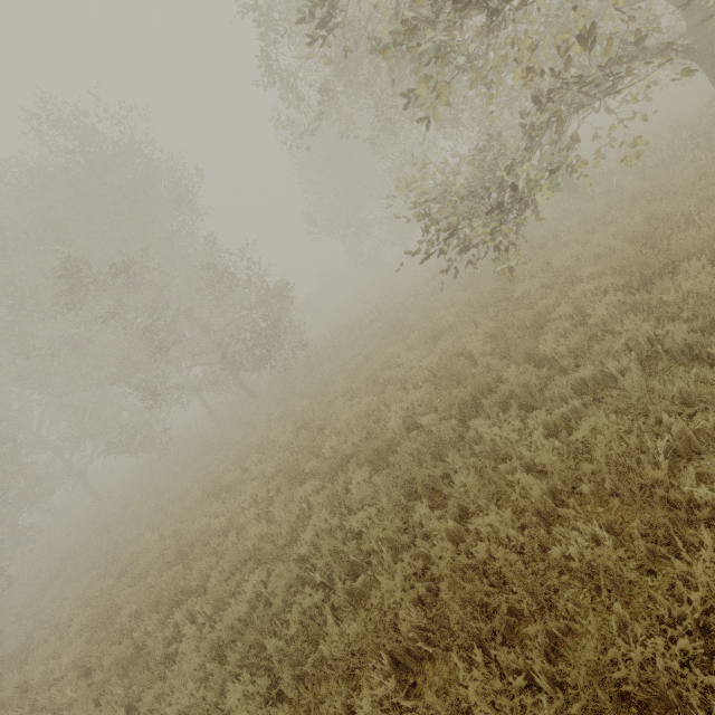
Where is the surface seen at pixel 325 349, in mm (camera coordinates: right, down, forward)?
(-1457, -383, 16359)

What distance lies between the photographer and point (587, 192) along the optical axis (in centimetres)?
1046

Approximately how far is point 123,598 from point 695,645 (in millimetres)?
10319

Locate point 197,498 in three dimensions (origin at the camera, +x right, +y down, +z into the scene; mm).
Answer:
(-4667, 4114, 10406)

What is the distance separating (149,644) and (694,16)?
14642mm

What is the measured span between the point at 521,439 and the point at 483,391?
125 centimetres

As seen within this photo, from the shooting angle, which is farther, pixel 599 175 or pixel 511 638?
pixel 599 175

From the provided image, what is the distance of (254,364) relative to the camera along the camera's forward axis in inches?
625

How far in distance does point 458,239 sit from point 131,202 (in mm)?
15012

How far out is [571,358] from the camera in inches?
215

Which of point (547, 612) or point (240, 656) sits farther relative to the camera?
point (240, 656)

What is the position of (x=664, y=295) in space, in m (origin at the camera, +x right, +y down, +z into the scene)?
(3.98, -0.81, 4.64)

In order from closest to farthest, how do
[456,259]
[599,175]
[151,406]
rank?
[456,259] → [599,175] → [151,406]

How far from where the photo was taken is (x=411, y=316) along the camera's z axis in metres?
12.2

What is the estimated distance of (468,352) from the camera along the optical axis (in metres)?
8.07

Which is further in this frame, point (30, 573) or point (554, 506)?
point (30, 573)

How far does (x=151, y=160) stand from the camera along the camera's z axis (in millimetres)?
16484

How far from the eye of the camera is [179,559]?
27.5ft

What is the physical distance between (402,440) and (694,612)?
13.5 ft

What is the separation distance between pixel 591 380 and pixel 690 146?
7.70 metres

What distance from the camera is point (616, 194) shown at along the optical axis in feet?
31.6

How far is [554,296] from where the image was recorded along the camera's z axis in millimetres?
7352

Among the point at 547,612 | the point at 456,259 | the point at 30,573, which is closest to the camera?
the point at 547,612
